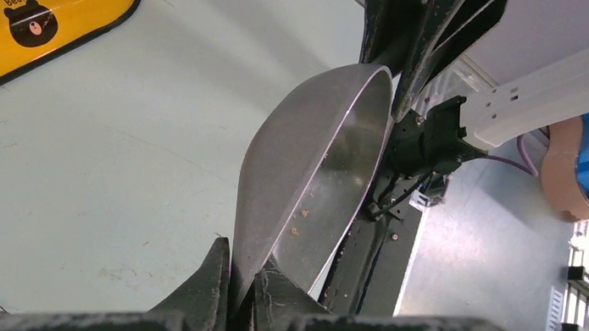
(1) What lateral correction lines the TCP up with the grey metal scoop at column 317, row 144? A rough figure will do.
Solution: From here, 1 inch right.
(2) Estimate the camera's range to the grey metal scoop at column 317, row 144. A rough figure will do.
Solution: Roughly 5 inches.
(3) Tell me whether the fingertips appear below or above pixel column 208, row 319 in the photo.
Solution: The fingertips appear above pixel column 208, row 319 in the photo.
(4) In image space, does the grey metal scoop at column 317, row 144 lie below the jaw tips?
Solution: No.
